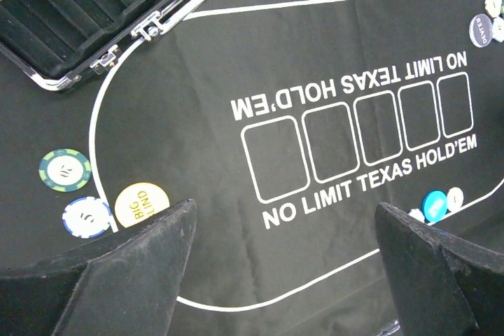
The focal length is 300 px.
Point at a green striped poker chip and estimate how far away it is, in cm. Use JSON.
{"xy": [64, 167], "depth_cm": 27.8}
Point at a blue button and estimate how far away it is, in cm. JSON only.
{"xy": [435, 201], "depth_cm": 47.1}
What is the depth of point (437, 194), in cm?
47.2
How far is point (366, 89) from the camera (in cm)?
40.6
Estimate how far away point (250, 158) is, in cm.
35.1
